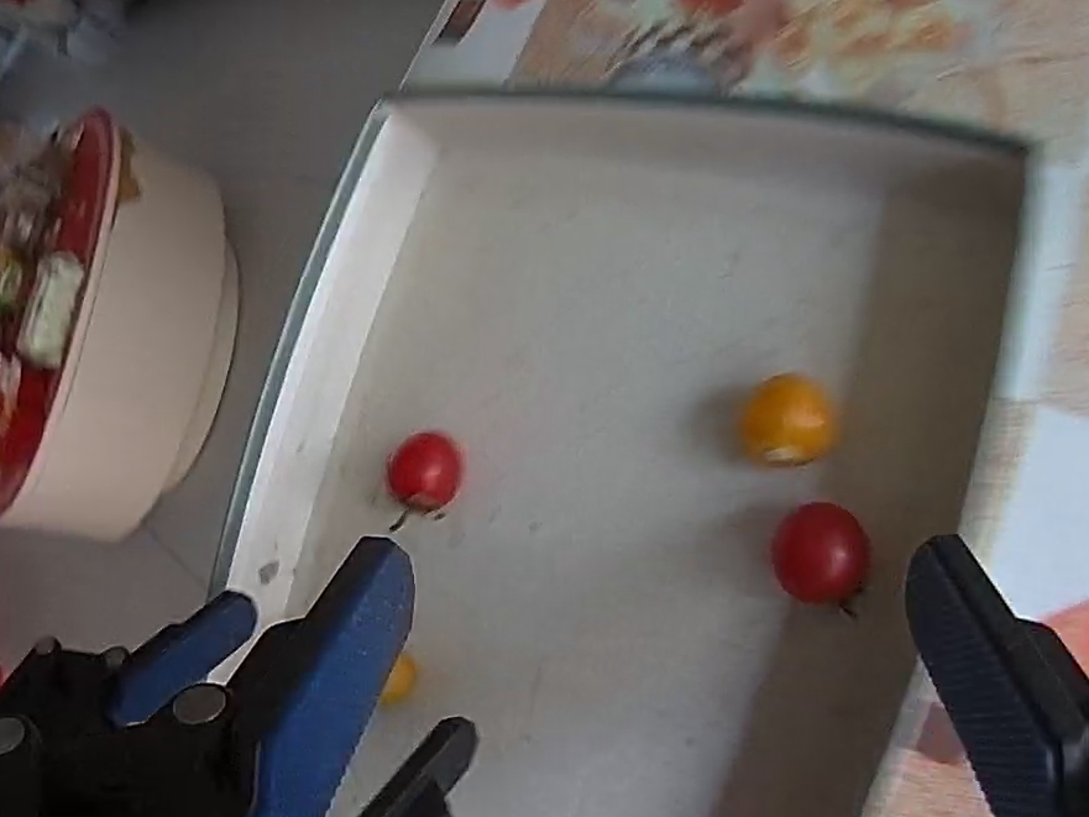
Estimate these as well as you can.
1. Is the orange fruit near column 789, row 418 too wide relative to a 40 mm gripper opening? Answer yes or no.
no
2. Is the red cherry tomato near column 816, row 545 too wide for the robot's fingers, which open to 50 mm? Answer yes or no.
no
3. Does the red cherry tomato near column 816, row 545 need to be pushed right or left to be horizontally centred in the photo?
left
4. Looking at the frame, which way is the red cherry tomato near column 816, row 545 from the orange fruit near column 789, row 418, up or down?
down
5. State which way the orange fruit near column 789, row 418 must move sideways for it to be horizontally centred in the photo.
left
